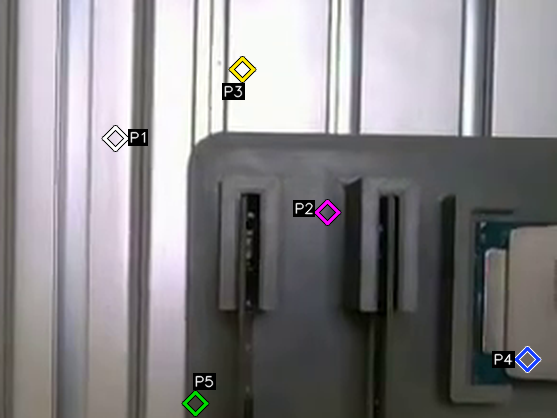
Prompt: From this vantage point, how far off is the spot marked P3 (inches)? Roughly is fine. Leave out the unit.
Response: 9

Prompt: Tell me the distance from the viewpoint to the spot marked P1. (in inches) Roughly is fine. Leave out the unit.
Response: 9

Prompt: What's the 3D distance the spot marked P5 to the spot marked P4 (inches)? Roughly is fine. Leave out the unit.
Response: 4

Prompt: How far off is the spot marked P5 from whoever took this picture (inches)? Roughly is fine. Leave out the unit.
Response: 8

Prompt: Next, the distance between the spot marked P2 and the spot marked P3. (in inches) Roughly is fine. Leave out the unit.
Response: 2

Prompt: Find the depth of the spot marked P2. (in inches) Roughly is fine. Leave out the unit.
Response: 9

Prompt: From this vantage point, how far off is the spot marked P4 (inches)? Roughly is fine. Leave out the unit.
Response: 8

